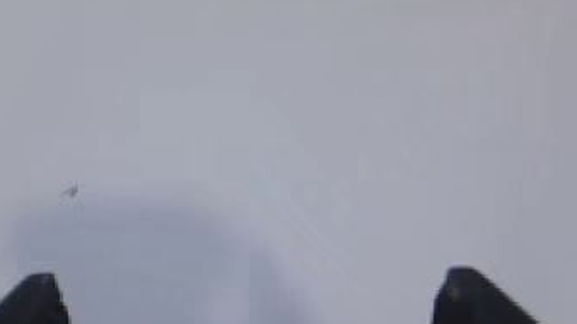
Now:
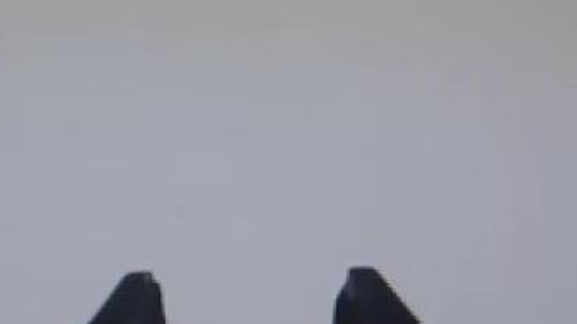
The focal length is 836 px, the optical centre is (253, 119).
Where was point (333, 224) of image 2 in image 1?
[478, 133]
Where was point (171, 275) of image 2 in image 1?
[309, 168]
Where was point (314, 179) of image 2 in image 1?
[465, 82]
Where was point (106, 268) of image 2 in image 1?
[247, 153]
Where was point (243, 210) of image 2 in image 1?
[386, 108]
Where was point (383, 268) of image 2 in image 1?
[524, 187]
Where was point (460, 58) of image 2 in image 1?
out of view
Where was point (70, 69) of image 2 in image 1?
out of view
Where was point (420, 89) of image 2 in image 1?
out of view
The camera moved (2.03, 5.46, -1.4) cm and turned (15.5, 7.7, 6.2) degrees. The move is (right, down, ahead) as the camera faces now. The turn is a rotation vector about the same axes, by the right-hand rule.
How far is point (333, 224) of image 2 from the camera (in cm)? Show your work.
Same point in image 1: (478, 133)
Lens distortion: small
Corrected for the turn = (478, 133) rotated by (-15.5, -7.7, -6.2) degrees = (379, 343)
Disparity in y = 343 - 224 = 119 px
Pixels from centre = 343 - 119 = 224 px
Depth = (focal length * move down - pixels from centre * move ahead) / disparity = (836 * 5.46 - 224 * (-1.4)) / 119 = (4564.56 - (-313.6)) / 119 = 4878.16 / 119 = 41.0 cm
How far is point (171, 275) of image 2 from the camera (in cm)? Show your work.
Same point in image 1: (309, 168)
Lens distortion: small
Corrected for the turn = (309, 168) rotated by (-15.5, -7.7, -6.2) degrees = (214, 404)
Disparity in y = 404 - 275 = 129 px
Pixels from centre = 404 - 119 = 285 px
Depth = (focal length * move down - pixels from centre * move ahead) / disparity = (836 * 5.46 - 285 * (-1.4)) / 129 = (4564.56 - (-399)) / 129 = 4963.56 / 129 = 38.5 cm
